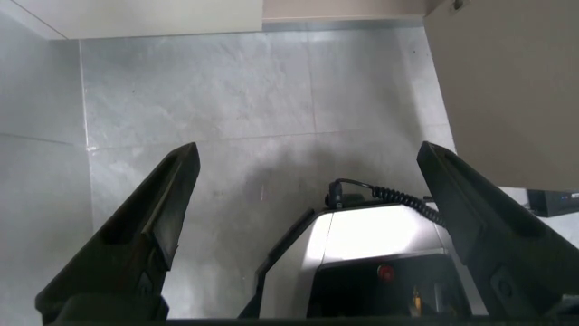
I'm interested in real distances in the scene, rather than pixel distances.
### Please determine how far apart point column 569, row 124 and point column 172, row 21 are.
Approximately 25.3 inches

### Give me the range from the camera to point column 242, row 298.
Approximately 28.5 inches

### distance camera point column 372, row 240
Approximately 20.1 inches

### How far would I have to move to get from point column 372, row 240 to point column 41, row 60 in a straight line?
Approximately 27.0 inches

### Relative to the camera, is point column 172, row 21 nearer than point column 569, row 124? Return a boolean.
False

### Distance of point column 176, row 21 relative to point column 242, row 298?
Approximately 24.6 inches

### From the camera, how far is point column 417, row 253?
Approximately 20.4 inches

### How far back from the lens is point column 176, row 21?
Approximately 20.5 inches

